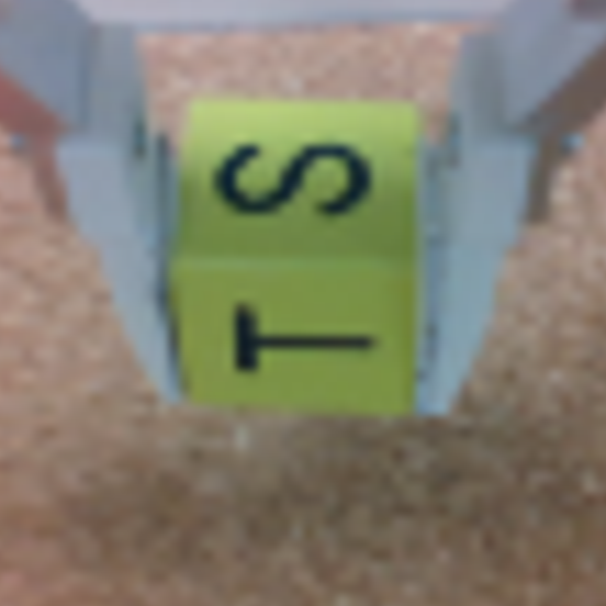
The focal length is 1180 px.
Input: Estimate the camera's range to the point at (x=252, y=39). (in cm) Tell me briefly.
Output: 32.1 centimetres or so.
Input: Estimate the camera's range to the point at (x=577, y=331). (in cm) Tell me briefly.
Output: 25.8 centimetres or so.
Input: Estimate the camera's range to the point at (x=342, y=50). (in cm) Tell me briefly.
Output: 31.7 centimetres or so.
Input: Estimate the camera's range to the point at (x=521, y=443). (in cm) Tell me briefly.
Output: 24.0 centimetres or so.
